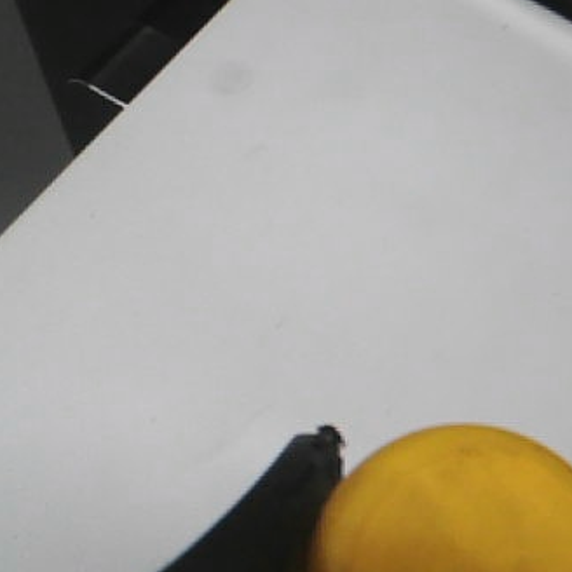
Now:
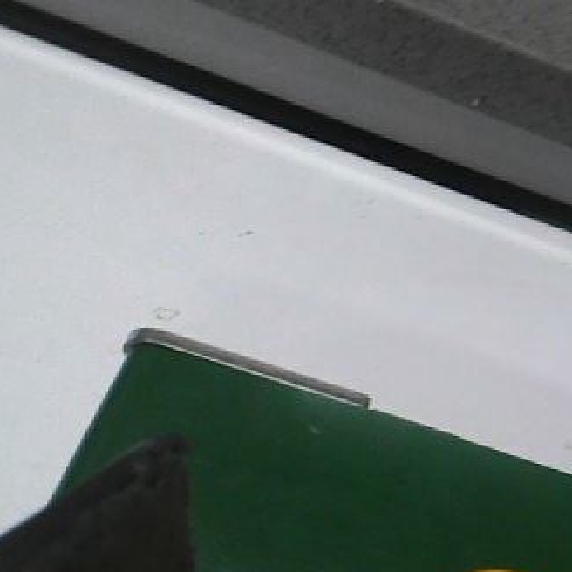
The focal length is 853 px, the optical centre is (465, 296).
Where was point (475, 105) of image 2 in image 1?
out of view
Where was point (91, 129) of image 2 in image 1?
out of view
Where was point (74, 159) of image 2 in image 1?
out of view
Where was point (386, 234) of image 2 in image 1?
out of view
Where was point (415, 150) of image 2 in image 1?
out of view
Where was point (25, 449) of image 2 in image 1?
out of view
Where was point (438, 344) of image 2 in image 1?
out of view
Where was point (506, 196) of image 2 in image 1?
out of view
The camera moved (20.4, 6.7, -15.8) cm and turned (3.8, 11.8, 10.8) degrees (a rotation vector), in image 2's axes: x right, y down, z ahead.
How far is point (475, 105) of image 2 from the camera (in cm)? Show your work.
In image 1: out of view, so can't triangulate
Depth by eye ~ 38.7 cm
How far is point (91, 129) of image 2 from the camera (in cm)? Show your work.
In image 1: out of view, so can't triangulate
Depth by eye ~ 39.1 cm
